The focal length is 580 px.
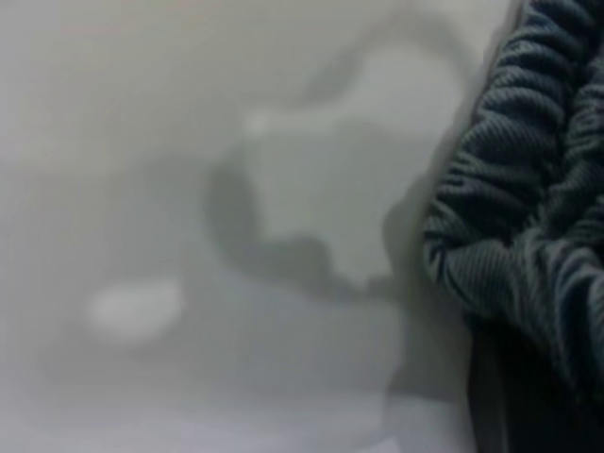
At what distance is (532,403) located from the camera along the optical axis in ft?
0.310

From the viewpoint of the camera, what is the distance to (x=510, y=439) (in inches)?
3.33

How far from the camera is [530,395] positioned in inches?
3.80

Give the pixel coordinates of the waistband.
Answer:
(514, 216)

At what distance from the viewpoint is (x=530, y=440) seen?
8.5cm

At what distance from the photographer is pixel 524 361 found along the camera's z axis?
10.6 cm
